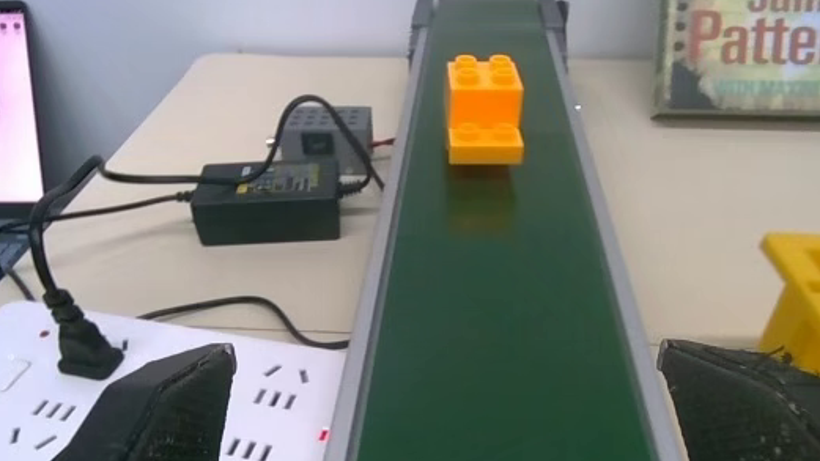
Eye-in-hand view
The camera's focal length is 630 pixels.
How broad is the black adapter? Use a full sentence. For the black adapter, the width is 0.040 m.
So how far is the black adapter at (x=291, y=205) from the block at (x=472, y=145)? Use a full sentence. Between the black adapter at (x=291, y=205) and the block at (x=472, y=145), the distance is 0.130 m.
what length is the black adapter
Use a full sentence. The maximum extent of the black adapter is roughly 0.087 m.
